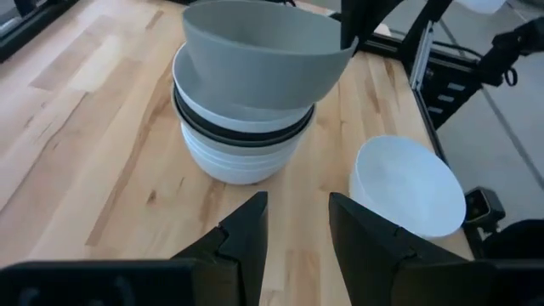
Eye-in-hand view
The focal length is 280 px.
Prompt: How far must the arm move sideways so the gripper is aligned with the grey bowl @ (263, 59) in m?
Response: 0.018 m to the left

Prompt: if the hand moves 0.2 m straight ahead, does it still fall short of the grey bowl @ (263, 59)
(yes/no)
Response: No

